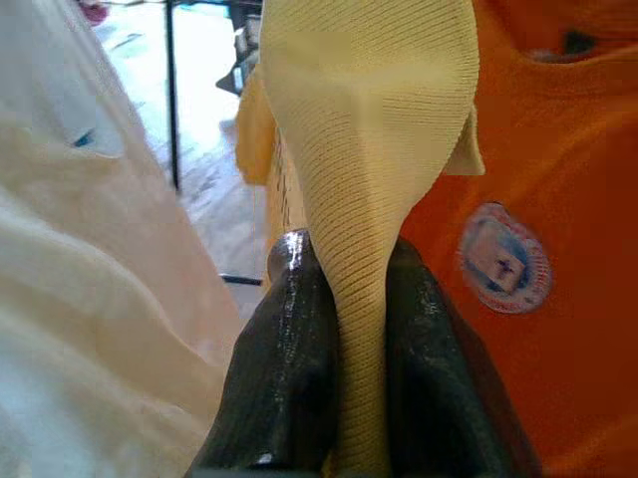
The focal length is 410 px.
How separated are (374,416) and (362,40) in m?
0.08

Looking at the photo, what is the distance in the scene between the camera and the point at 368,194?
2.78 inches

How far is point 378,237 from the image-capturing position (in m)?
0.07

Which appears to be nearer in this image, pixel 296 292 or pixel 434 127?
pixel 296 292

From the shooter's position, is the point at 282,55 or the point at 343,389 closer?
the point at 343,389

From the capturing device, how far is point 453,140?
9.4cm

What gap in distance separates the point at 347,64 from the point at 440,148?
0.096 ft

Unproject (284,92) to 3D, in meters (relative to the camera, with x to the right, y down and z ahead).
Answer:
(-0.007, -0.033, 0.093)

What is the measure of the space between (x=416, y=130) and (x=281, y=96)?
32 millimetres

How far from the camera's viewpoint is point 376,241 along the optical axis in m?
0.07

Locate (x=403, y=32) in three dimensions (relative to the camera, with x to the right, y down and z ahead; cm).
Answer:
(2.1, -4.9, 9.7)

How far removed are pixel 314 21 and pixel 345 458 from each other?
9.6cm

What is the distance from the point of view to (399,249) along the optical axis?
0.242 feet

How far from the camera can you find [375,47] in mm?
96

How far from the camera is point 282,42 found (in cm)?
10.0

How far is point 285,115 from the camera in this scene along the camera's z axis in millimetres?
89

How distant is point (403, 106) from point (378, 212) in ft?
0.11

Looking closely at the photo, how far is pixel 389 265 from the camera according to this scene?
0.07 meters

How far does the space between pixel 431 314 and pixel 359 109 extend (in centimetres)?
4.4

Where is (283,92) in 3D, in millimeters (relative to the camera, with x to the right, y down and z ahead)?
(-8, -33, 93)
